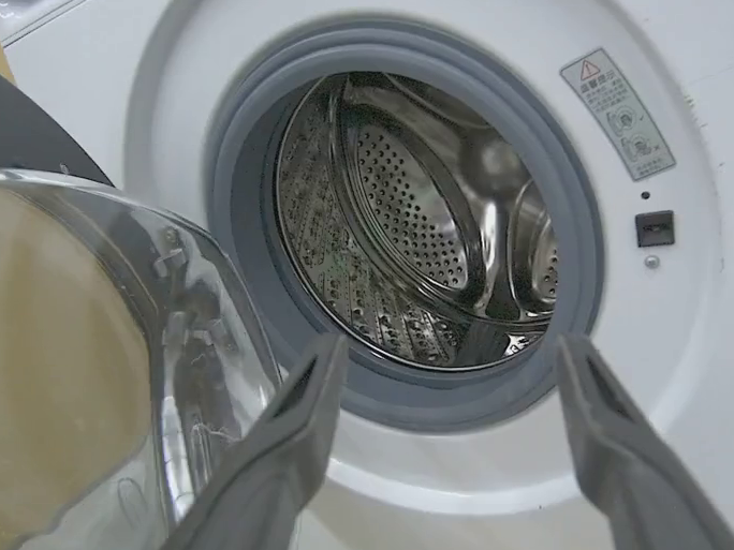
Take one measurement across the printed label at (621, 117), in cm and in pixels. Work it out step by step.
True span ≈ 8.0 cm
Edge pixels: (581, 58), (658, 170)
Apparent span = √((658 - 581)² + (170 - 58)²) = 136 px
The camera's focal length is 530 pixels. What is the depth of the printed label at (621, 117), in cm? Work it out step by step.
Distance = focal length × true span / apparent span = 530 × 8.0 / 136 = 31.2 cm
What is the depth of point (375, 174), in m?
0.777
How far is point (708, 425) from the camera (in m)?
0.359
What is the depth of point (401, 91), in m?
0.700
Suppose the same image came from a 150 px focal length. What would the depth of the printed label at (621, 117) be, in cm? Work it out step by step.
Distance = focal length × true span / apparent span = 150 × 8.0 / 136 = 8.8 cm
